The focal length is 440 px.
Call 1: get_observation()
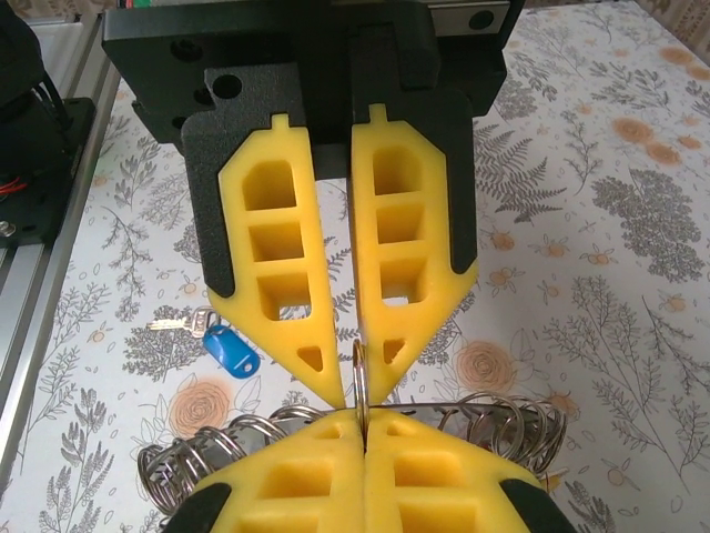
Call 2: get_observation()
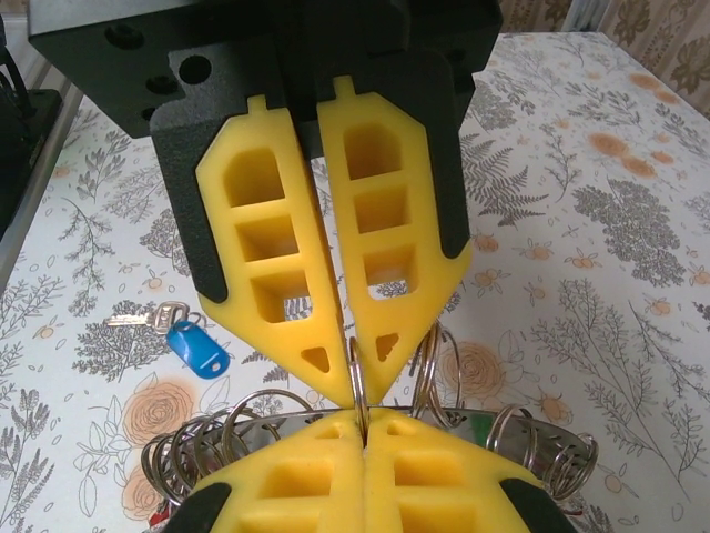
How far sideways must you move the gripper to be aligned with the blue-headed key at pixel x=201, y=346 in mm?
101 to the left
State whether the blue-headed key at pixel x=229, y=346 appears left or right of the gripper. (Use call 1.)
left
